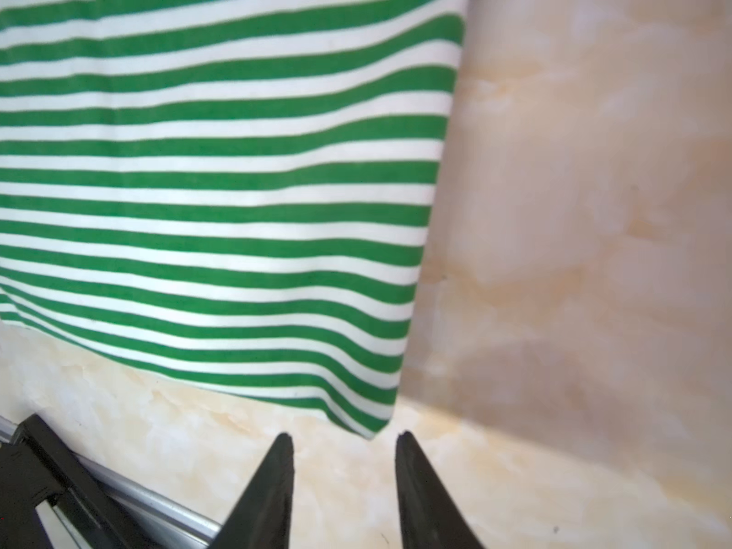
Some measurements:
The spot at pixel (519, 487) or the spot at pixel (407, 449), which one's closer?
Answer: Of the two, the spot at pixel (407, 449) and the spot at pixel (519, 487), the one nearest the camera is the spot at pixel (407, 449).
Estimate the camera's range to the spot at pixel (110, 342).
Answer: The estimated depth of the spot at pixel (110, 342) from the camera is 12.4 centimetres.
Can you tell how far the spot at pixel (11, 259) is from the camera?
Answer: The spot at pixel (11, 259) is at a depth of 12.8 centimetres.
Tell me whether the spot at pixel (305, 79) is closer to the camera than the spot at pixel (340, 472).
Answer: yes
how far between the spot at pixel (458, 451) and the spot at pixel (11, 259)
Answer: A straight line from the spot at pixel (458, 451) to the spot at pixel (11, 259) would be 20.9 centimetres long.
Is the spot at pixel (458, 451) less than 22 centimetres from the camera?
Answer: yes
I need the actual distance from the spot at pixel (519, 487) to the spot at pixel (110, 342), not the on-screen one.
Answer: As the crow flies, the spot at pixel (519, 487) to the spot at pixel (110, 342) is 17.2 centimetres.
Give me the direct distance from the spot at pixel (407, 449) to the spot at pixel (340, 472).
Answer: The segment joining the spot at pixel (407, 449) and the spot at pixel (340, 472) has a length of 6.7 centimetres.
